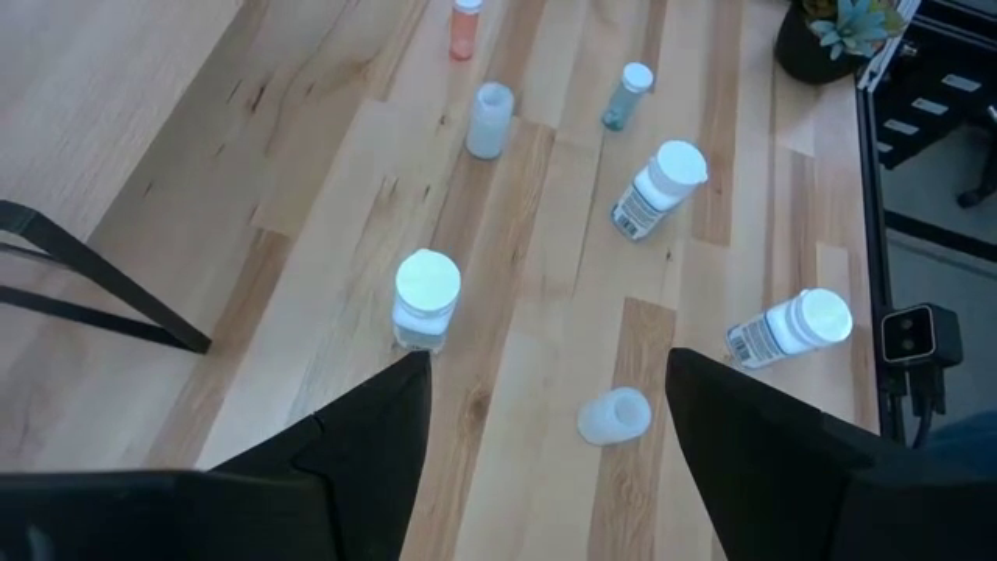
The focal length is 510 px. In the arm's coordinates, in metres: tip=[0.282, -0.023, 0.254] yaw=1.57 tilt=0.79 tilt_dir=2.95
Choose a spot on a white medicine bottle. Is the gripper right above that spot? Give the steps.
White medicine bottle: pixel (427, 279)
Spot straight below the gripper: (445, 470)
Gap right in the image: about -0.023 m
Gap up in the image: about 0.101 m
Image right, in the arm's axes = (cos(yaw), sin(yaw)) = (cos(1.57), sin(1.57)) = (0.001, 1.000)
Image up, in the arm's axes = (-sin(yaw), cos(yaw)) = (-1.000, 0.001)
Move = gap right * image right + gap up * image up = -0.023 * (0.001, 1.000) + 0.101 * (-1.000, 0.001) = (-0.101, -0.023) m
Target = tip + move = (0.282, -0.023) + (-0.101, -0.023) = (0.181, -0.046) m
Distance to move = sqrt((-0.101)^2 + (-0.023)^2) = 0.104 m
Lined up (within 0.02 m)? 0.104 >= 0.02, so no
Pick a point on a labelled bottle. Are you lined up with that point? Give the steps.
Labelled bottle: pixel (639, 77)
Spot straight below the gripper: (445, 470)
Gap right in the image: about 0.144 m
Gap up in the image: about 0.313 m
Image right, in the arm's axes = (cos(yaw), sin(yaw)) = (cos(1.57), sin(1.57)) = (0.001, 1.000)
Image up, in the arm's axes = (-sin(yaw), cos(yaw)) = (-1.000, 0.001)
Move = gap right * image right + gap up * image up = 0.144 * (0.001, 1.000) + 0.313 * (-1.000, 0.001) = (-0.313, 0.144) m
Target = tip + move = (0.282, -0.023) + (-0.313, 0.144) = (-0.031, 0.121) m
Distance to move = sqrt((-0.313)^2 + 0.144^2) = 0.345 m
Lined up (within 0.02 m)? 0.345 >= 0.02, so no
